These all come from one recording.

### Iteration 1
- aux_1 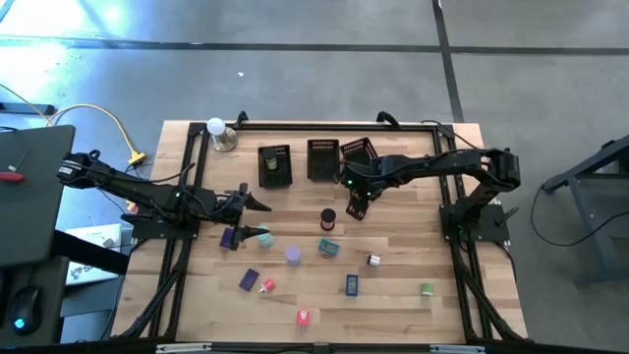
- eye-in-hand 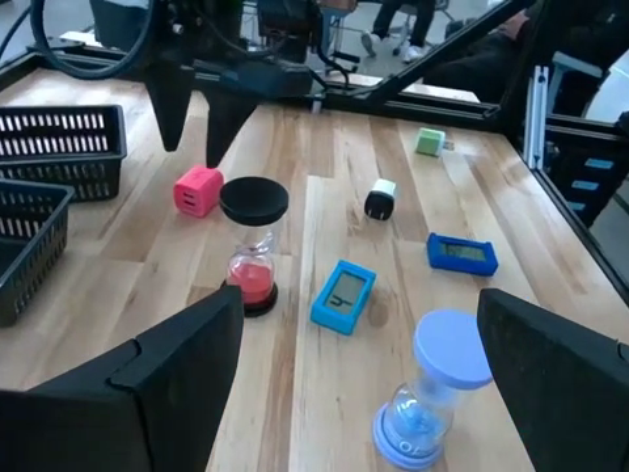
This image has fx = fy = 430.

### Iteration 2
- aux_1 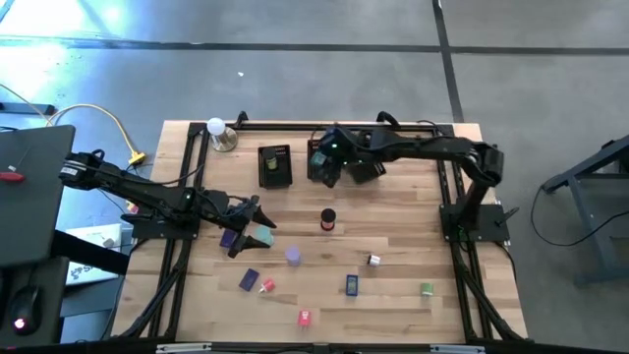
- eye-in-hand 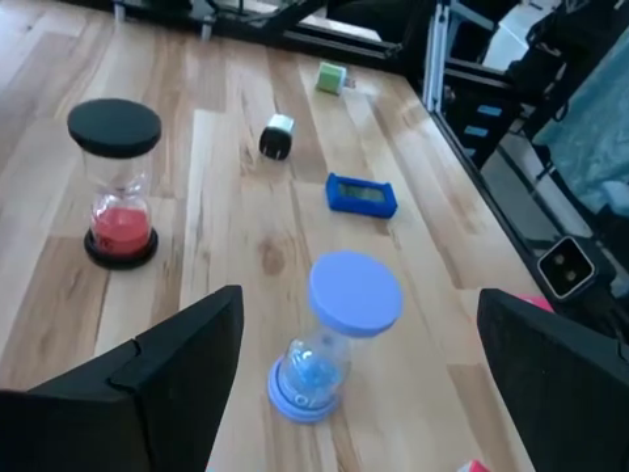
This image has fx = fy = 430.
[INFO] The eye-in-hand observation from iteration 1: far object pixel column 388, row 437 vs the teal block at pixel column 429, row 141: teal block at pixel column 429, row 141
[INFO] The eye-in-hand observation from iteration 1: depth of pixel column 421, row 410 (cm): 23.8
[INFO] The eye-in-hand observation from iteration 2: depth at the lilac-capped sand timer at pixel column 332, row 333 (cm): 18.8
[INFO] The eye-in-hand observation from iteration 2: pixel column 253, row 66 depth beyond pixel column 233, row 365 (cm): 46.2
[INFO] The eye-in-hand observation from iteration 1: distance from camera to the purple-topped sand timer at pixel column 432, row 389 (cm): 22.0
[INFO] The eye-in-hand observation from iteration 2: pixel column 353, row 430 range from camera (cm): 24.9
